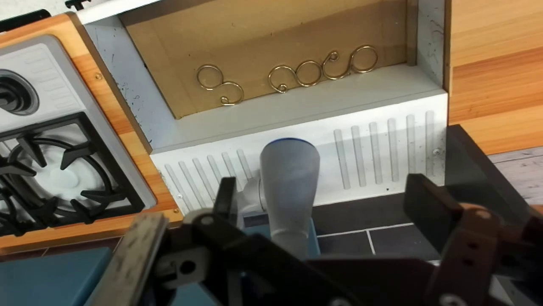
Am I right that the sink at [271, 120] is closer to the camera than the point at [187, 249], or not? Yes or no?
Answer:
No
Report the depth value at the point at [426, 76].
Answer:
Approx. 35.0 centimetres
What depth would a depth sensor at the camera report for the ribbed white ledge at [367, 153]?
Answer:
Approx. 34.6 centimetres
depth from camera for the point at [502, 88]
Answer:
Approx. 30.7 centimetres
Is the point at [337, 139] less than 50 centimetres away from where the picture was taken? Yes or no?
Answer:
Yes
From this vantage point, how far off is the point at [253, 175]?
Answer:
Approx. 37.5 centimetres
